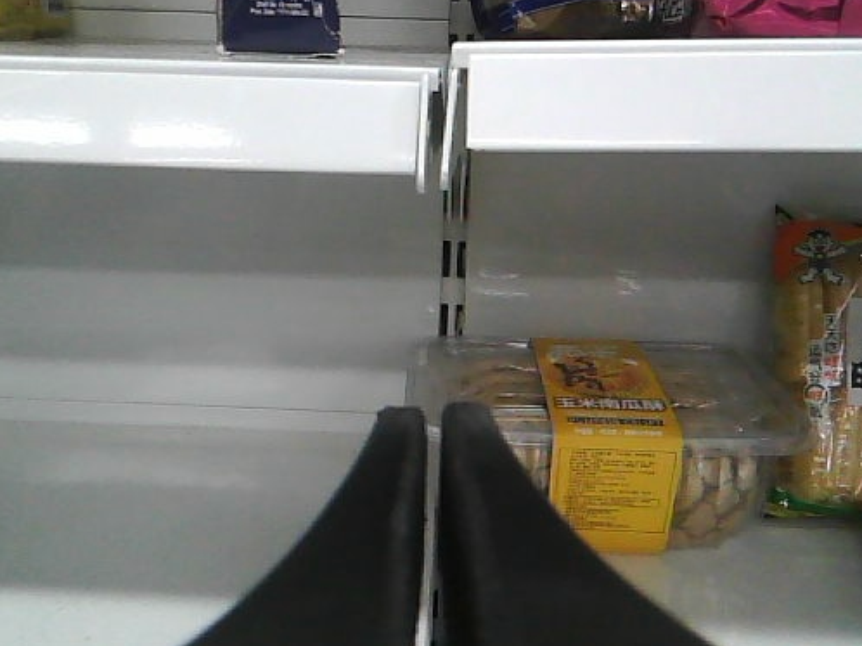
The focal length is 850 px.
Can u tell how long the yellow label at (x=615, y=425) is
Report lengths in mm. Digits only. 144
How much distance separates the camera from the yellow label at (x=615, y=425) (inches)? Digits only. 19.1
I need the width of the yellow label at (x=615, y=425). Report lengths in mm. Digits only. 71
